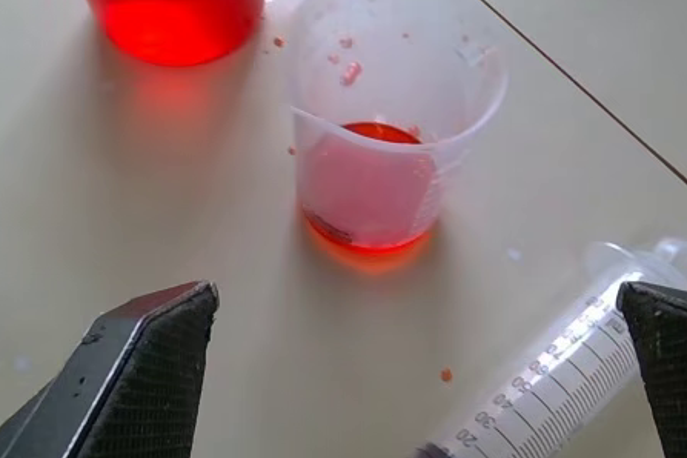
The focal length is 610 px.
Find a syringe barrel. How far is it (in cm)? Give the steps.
Location: (487, 457)
Edges: (530, 350), (598, 411)
Apparent size = sqrt((598 - 530)^2 + (411 - 350)^2) = 91 px
Physical size ≈ 3.4 cm
Distance from the camera = focal length * physical size / apparent size = 610 * 3.4 / 91 = 22.8 cm
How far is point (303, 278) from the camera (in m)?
0.270
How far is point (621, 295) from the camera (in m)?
0.102
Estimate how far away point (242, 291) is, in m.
0.265
